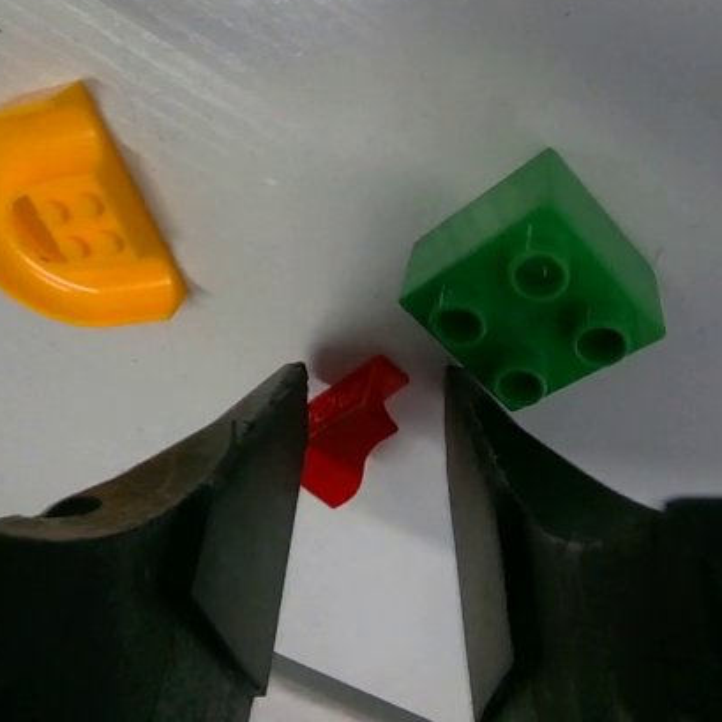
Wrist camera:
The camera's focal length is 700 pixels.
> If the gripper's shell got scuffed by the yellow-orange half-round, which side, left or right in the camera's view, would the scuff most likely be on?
left
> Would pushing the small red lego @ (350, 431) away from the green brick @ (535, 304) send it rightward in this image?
no
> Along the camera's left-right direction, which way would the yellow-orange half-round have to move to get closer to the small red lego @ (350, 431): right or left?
right
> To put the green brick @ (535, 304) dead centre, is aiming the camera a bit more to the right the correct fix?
yes
